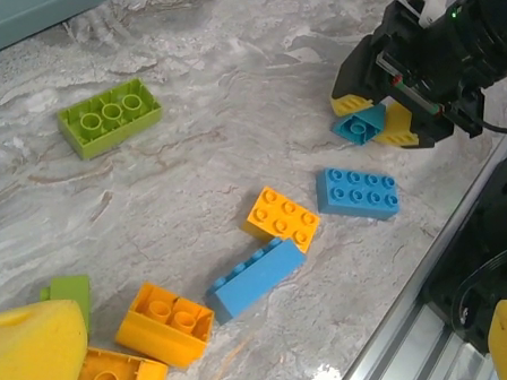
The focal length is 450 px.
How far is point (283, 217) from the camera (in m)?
0.318
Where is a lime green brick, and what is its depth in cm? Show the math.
Location: (111, 115)
Opposite edges: (65, 140), (153, 96)
Span in pixels = sqrt((153 - 65)^2 + (140 - 96)^2) = 98 px
Physical span: about 6.7 cm
Distance = focal length * physical span / span in pixels = 450 * 6.7 / 98 = 30.8 cm
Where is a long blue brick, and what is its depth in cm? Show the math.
Location: (256, 276)
Opposite edges: (219, 303), (295, 246)
Span in pixels = sqrt((295 - 219)^2 + (303 - 246)^2) = 95 px
Physical span: about 6.2 cm
Distance = focal length * physical span / span in pixels = 450 * 6.2 / 95 = 29.4 cm
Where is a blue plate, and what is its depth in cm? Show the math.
Location: (358, 191)
Opposite edges: (315, 189), (397, 198)
Span in pixels = sqrt((397 - 315)^2 + (198 - 189)^2) = 82 px
Physical span: about 6.8 cm
Distance = focal length * physical span / span in pixels = 450 * 6.8 / 82 = 37.3 cm
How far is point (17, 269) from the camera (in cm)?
26.2
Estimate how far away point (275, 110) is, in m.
0.387
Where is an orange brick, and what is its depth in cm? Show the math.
Location: (282, 217)
Opposite edges: (252, 205), (314, 236)
Span in pixels = sqrt((314 - 252)^2 + (236 - 205)^2) = 69 px
Physical span: about 4.9 cm
Distance = focal length * physical span / span in pixels = 450 * 4.9 / 69 = 32.0 cm
